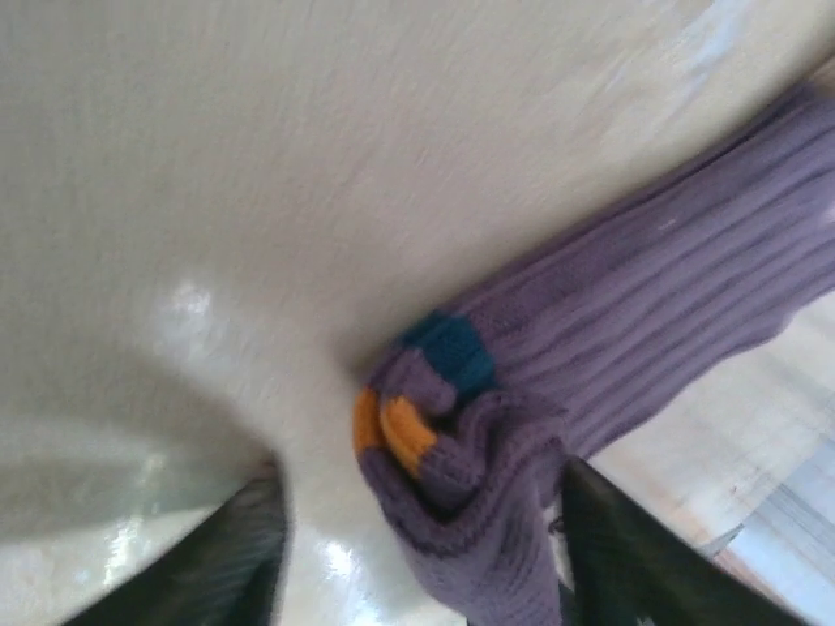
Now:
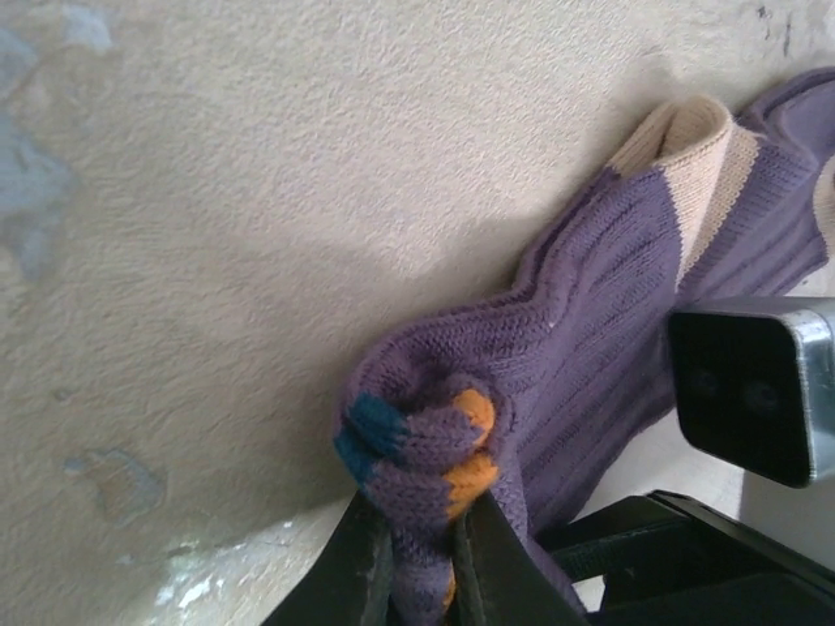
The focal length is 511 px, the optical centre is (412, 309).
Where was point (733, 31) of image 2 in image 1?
out of view
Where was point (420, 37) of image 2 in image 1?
out of view
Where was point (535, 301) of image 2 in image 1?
moved
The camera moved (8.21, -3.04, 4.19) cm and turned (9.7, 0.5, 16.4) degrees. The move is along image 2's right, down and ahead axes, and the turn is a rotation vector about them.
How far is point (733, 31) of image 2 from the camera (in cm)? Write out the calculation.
Same point in image 1: out of view, so can't triangulate
Depth ≈ 14.4 cm
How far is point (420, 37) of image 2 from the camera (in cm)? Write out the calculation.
Same point in image 1: out of view, so can't triangulate
Depth ≈ 8.1 cm
